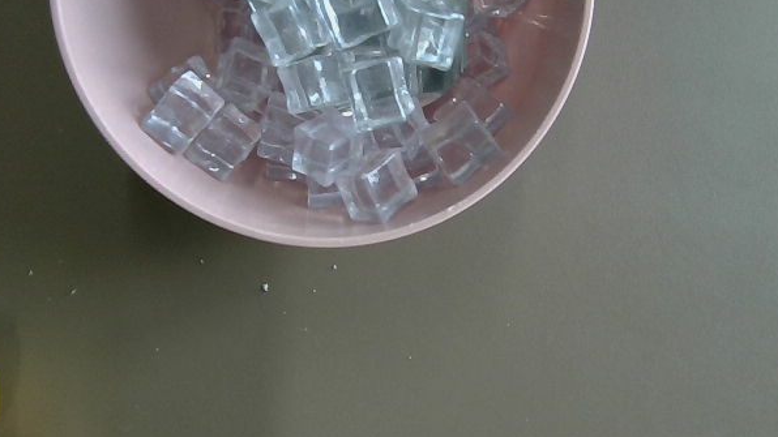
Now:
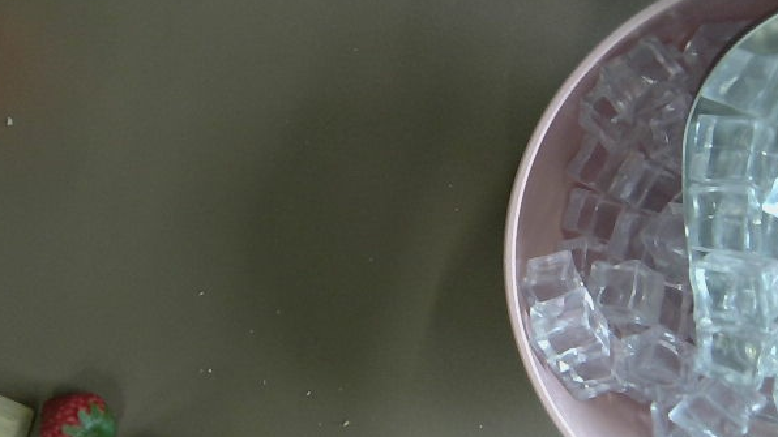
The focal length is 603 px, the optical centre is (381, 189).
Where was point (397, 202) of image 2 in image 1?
hidden
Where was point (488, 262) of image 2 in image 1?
hidden
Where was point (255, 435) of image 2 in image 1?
out of view
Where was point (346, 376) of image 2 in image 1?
[63, 246]
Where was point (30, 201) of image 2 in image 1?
out of view
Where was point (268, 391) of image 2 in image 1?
out of view
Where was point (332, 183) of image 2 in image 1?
[5, 67]
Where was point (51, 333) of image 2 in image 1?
out of view
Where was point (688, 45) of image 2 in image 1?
out of view
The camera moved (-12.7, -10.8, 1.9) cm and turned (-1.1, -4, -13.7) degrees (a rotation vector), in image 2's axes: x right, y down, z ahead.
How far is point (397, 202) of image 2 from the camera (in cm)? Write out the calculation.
Match in image 1: hidden, so can't triangulate
Depth ≈ 30.3 cm
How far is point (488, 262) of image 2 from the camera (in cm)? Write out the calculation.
Match in image 1: hidden, so can't triangulate
Depth ≈ 30.1 cm
